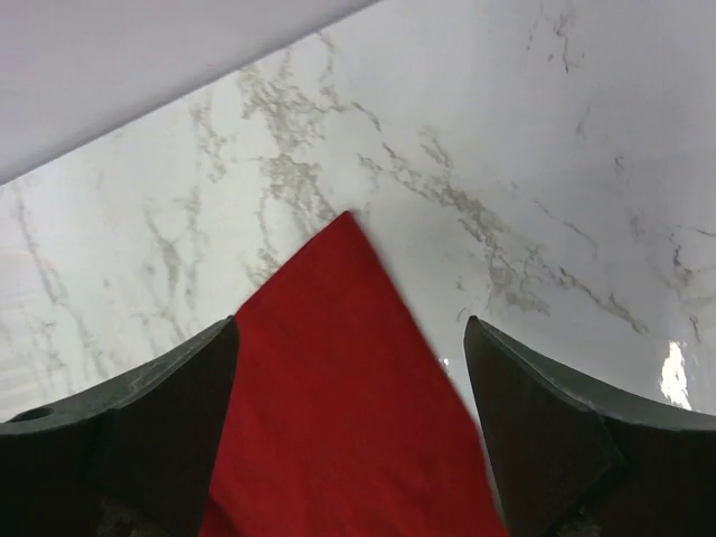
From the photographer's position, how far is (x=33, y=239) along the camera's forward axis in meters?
0.331

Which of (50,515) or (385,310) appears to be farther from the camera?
(385,310)

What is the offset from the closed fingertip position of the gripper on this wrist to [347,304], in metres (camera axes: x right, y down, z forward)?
(-0.002, -0.006, 0.039)

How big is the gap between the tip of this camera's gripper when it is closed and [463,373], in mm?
51

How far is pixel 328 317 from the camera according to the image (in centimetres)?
19.3

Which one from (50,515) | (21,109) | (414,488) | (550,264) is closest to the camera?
(50,515)

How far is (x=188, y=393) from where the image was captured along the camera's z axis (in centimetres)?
10.3

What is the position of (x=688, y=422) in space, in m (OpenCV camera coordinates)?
(0.050, 0.023, 0.065)

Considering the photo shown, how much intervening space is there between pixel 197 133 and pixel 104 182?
0.092 meters

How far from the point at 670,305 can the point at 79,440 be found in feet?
0.504

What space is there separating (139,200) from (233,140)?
8.4cm

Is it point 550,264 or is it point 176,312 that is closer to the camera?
point 550,264

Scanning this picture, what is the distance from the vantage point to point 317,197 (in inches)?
7.61

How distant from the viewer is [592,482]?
0.227 ft

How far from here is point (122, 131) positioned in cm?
25.9

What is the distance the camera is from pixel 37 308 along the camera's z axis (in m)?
0.341

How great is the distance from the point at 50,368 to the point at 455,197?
34.6 cm

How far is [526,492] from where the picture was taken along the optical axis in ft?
0.318

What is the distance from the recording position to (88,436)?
0.216 feet

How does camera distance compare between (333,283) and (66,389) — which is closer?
(333,283)

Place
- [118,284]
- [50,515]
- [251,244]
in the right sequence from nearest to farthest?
[50,515]
[251,244]
[118,284]

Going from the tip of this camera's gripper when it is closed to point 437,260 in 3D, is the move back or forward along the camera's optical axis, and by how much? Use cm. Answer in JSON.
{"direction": "forward", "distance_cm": 1.9}

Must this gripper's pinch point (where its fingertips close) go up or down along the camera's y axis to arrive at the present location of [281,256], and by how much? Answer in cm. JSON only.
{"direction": "up", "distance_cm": 2.7}

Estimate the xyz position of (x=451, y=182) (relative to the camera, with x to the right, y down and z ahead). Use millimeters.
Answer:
(35, -32, 162)

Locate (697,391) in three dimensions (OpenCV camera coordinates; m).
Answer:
(0.104, 0.037, 0.131)

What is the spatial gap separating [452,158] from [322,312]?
85mm
